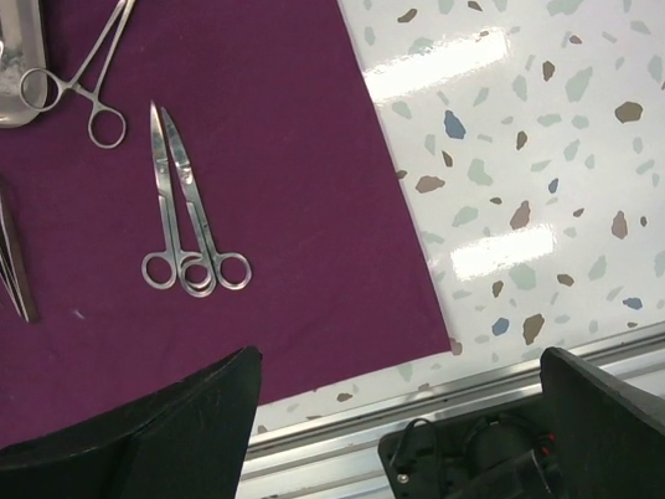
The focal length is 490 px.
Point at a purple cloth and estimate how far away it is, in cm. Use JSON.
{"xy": [254, 76], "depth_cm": 33.6}
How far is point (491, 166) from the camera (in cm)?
35.4
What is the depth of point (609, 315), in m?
0.385
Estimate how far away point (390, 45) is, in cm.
33.2
